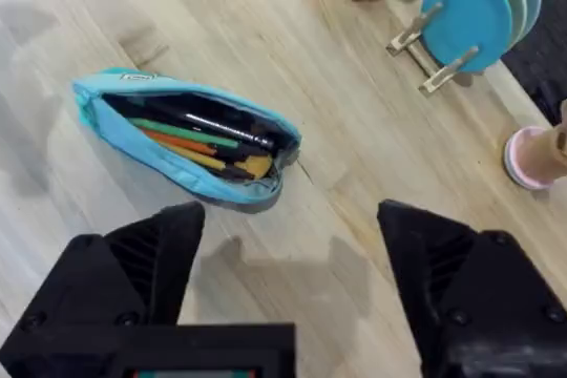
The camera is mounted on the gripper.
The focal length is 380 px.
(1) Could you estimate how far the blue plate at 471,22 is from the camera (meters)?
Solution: 0.432
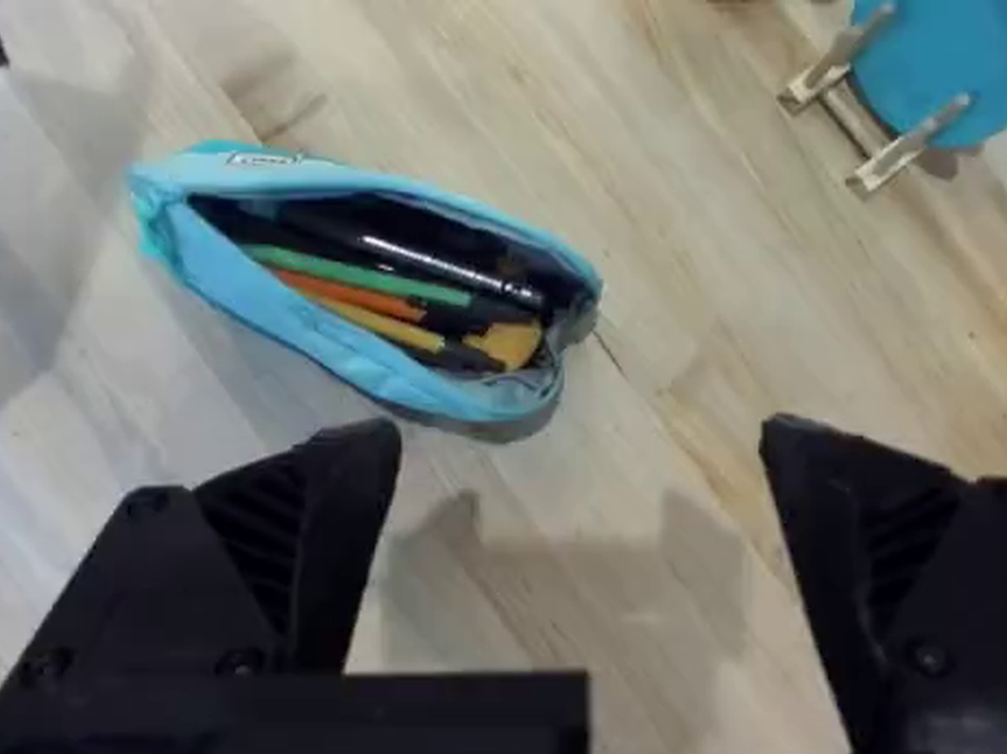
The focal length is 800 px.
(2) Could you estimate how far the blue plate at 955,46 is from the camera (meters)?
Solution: 0.432
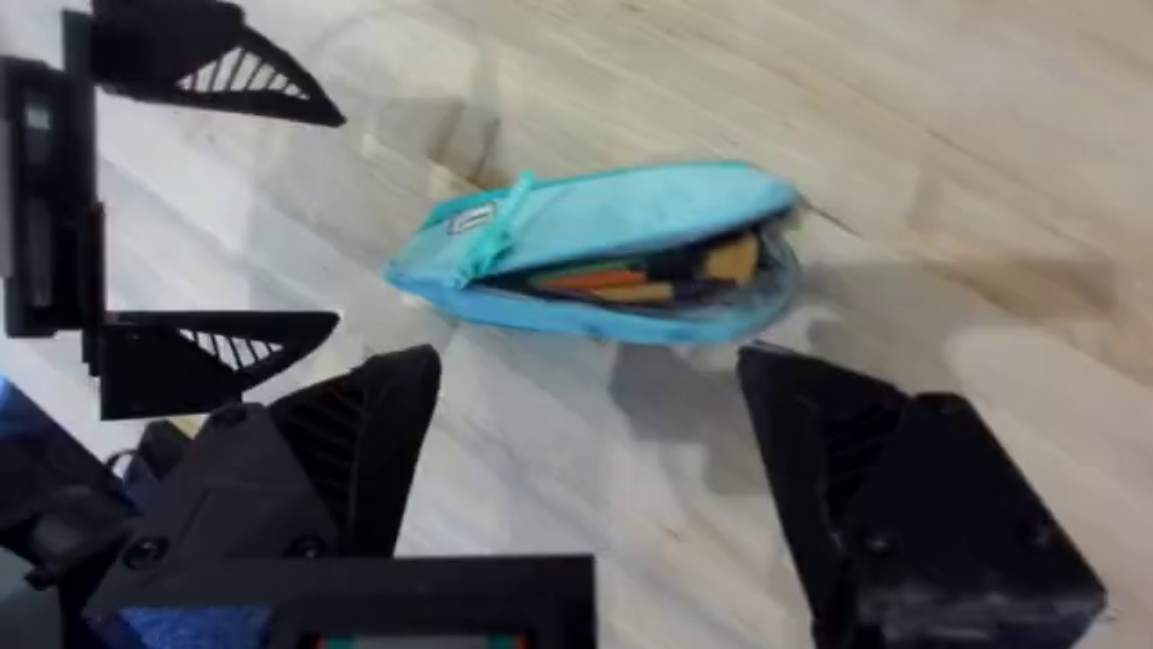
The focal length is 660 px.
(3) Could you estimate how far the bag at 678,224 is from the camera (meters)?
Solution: 0.319
